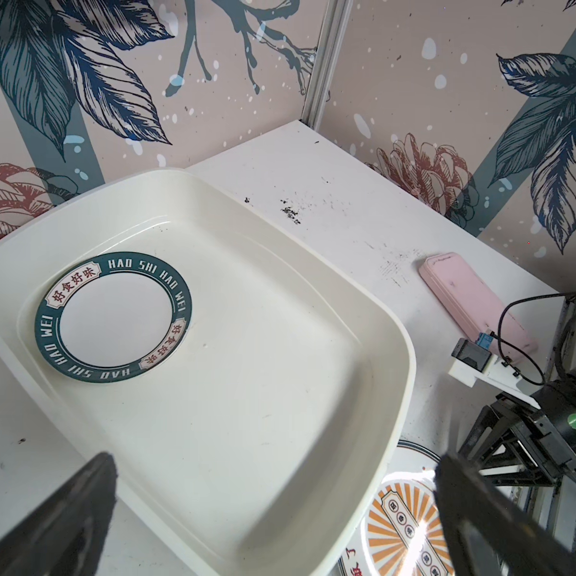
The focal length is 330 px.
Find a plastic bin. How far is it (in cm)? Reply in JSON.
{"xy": [265, 399], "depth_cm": 40.9}
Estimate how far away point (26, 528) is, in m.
0.07
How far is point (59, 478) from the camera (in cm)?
32.9
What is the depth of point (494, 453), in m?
0.36
